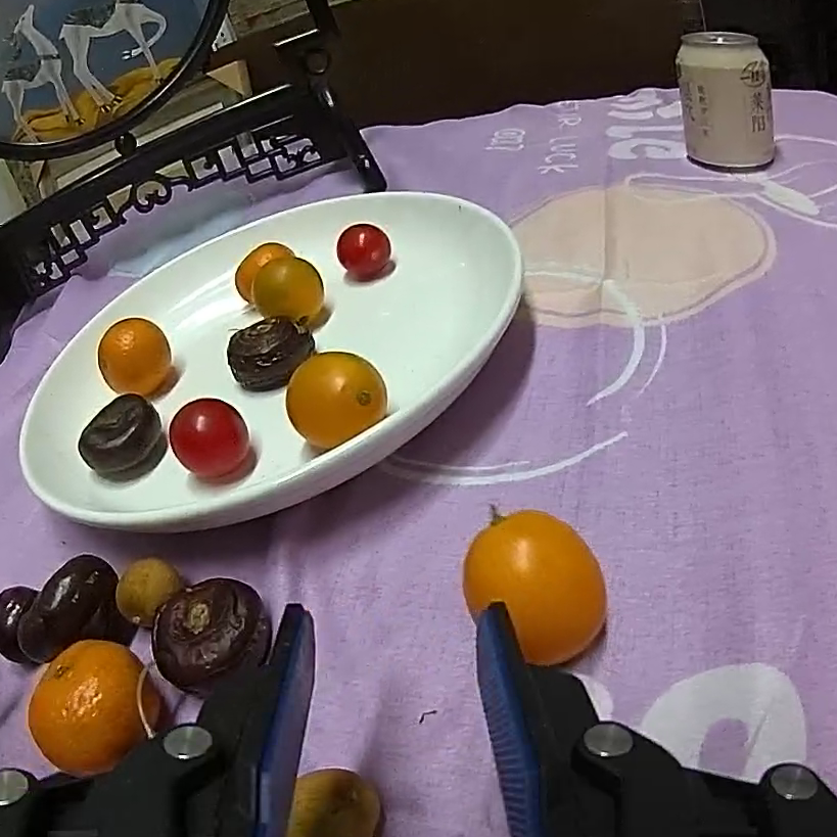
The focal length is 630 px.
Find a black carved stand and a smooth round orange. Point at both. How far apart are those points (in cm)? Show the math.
Black carved stand: at (286, 131), depth ≈ 48.6 cm
Smooth round orange: at (530, 564), depth ≈ 14.5 cm
Offset in the image plane ≈ 33.9 cm
Depth offset = 48.6 − 14.5 = 34.1 cm
Distance = √(offset in the image plane² + depth offset²) = √(33.9² + 34.1²) = 48.1 cm
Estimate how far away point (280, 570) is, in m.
0.208
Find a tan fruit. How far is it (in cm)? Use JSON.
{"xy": [337, 804], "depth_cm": 13.1}
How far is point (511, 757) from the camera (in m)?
0.084
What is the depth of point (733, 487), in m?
0.179
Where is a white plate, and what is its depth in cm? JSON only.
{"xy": [428, 324], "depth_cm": 28.5}
